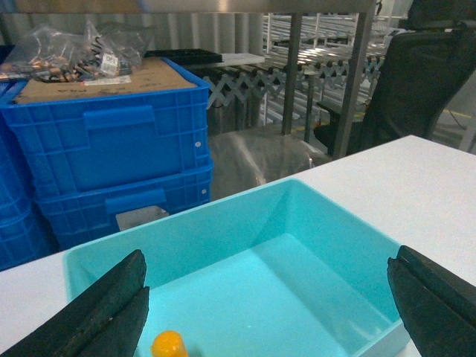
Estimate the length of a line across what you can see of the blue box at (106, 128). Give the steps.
Physical span ≈ 29.0 cm
Opposite edges: (20, 142), (205, 112)
Apparent span = √((205 - 20)² + (142 - 112)²) = 187 px
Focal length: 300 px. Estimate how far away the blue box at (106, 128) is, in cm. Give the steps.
Distance = focal length · physical span / apparent span = 300 · 29.0 / 187 = 46.5 cm
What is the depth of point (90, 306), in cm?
7.3
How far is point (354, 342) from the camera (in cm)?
33.3
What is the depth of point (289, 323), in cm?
35.2
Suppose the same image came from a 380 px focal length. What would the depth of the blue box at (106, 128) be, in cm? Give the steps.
Distance = focal length · physical span / apparent span = 380 · 29.0 / 187 = 58.9 cm
